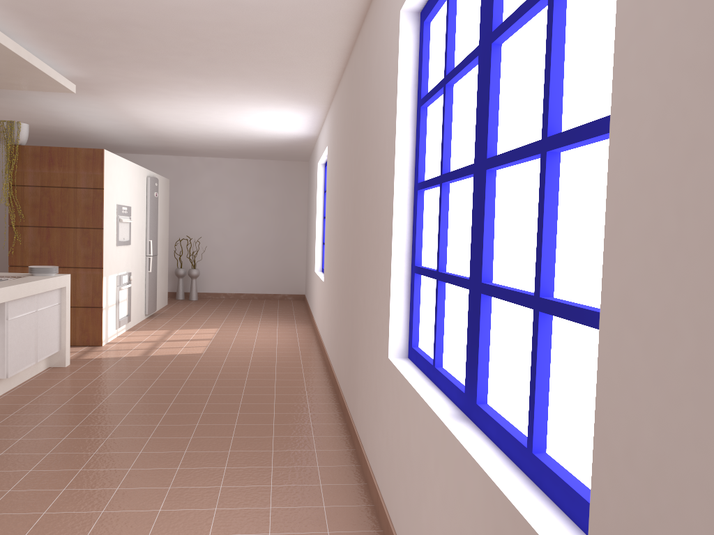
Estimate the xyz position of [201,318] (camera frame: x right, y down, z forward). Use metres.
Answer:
(-2.15, 0.70, 8.55)

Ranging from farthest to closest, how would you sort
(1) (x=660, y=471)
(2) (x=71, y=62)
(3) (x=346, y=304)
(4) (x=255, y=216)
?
1. (4) (x=255, y=216)
2. (2) (x=71, y=62)
3. (3) (x=346, y=304)
4. (1) (x=660, y=471)

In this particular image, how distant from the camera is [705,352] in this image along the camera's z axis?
67 cm

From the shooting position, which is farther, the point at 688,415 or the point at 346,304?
the point at 346,304

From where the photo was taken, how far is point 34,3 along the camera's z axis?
3.58 meters

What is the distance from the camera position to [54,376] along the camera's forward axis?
16.4ft

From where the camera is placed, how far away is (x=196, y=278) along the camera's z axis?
10655 mm

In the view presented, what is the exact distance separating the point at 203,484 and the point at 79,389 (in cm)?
214

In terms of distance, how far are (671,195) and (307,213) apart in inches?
415

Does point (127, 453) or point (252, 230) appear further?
point (252, 230)

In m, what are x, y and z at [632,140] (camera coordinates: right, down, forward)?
(0.37, -0.17, 0.82)

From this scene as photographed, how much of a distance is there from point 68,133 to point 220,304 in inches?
134

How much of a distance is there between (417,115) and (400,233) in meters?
0.49

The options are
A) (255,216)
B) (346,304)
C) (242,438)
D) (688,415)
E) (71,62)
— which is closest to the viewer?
(688,415)

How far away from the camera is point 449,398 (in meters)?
1.97

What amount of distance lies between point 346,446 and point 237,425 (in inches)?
30.1

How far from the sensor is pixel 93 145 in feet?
32.3

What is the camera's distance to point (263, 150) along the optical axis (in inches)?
385

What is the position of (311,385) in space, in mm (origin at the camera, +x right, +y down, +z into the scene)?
(-366, 948, 4959)

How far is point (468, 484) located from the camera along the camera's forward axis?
1479 mm

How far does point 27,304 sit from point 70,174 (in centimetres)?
203

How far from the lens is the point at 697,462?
0.68m

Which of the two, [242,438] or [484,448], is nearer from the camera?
[484,448]
